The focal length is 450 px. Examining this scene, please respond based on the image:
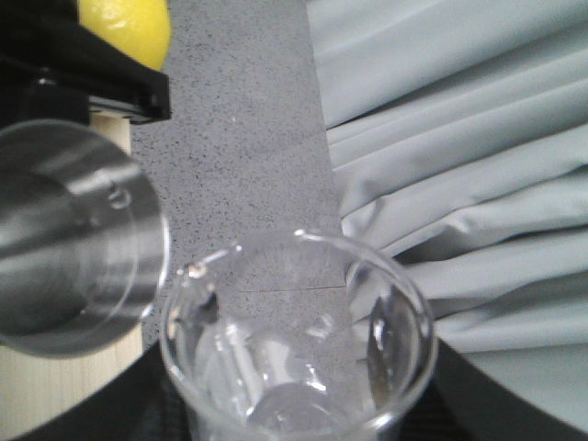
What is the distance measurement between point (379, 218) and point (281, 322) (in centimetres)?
42.3

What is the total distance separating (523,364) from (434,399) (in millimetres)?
459

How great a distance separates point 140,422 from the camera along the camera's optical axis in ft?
0.216

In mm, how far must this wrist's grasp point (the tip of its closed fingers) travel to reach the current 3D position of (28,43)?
112

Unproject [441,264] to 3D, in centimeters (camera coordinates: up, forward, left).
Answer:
(-5.6, 47.5, -15.1)

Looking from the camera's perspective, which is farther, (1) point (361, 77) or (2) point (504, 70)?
(1) point (361, 77)

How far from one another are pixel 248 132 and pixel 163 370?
13.91 inches

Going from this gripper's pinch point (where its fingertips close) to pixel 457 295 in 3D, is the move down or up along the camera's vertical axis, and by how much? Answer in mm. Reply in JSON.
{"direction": "down", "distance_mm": 53}

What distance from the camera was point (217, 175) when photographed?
0.363 meters

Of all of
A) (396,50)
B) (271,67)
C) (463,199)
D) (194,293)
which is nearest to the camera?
(194,293)

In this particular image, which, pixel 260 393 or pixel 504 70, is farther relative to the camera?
pixel 504 70

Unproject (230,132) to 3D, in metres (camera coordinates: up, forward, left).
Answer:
(0.068, 0.392, 0.059)

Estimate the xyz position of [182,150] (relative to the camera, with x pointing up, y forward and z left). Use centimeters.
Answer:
(4.5, 33.4, 8.5)

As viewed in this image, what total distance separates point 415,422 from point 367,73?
530 mm

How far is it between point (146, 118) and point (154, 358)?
0.124 meters

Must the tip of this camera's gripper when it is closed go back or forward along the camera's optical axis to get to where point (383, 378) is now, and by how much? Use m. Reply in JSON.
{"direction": "back", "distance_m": 0.023}

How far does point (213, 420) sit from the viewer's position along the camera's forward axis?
0.245 ft

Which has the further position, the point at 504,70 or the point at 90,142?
the point at 504,70

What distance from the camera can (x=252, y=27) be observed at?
47.5cm

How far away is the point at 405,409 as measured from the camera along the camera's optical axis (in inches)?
3.03

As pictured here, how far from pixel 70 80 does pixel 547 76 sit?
44.3 cm

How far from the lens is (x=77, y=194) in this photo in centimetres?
10.8

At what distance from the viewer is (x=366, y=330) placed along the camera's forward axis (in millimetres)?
110

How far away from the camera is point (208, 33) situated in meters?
0.401

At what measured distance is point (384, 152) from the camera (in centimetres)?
52.3

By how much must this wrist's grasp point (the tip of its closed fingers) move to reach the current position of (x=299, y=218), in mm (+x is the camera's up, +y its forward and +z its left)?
(24, 347, -2)

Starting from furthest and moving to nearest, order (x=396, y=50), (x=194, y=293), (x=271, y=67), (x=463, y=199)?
1. (x=396, y=50)
2. (x=271, y=67)
3. (x=463, y=199)
4. (x=194, y=293)
